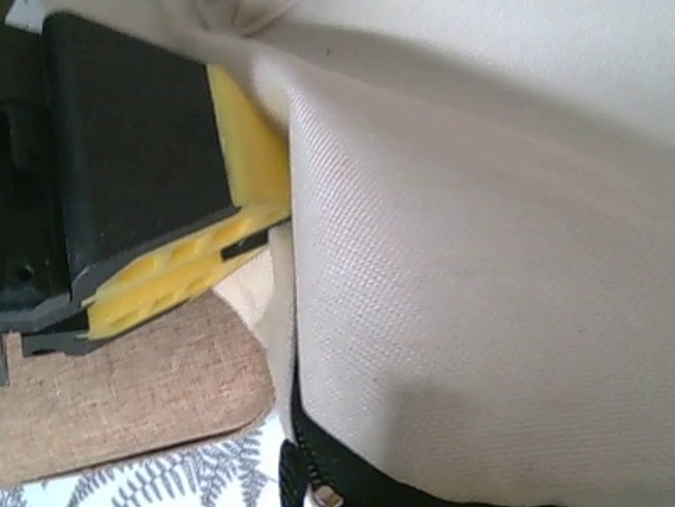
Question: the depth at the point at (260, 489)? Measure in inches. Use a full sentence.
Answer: Seen from the camera, the point at (260, 489) lies at a depth of 9 in.

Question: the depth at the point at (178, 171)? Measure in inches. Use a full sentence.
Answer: Seen from the camera, the point at (178, 171) lies at a depth of 5 in.

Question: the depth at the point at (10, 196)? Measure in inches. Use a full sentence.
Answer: Seen from the camera, the point at (10, 196) lies at a depth of 5 in.

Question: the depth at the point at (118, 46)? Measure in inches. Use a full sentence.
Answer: Seen from the camera, the point at (118, 46) lies at a depth of 5 in.

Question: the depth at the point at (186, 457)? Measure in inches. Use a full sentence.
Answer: Seen from the camera, the point at (186, 457) lies at a depth of 10 in.

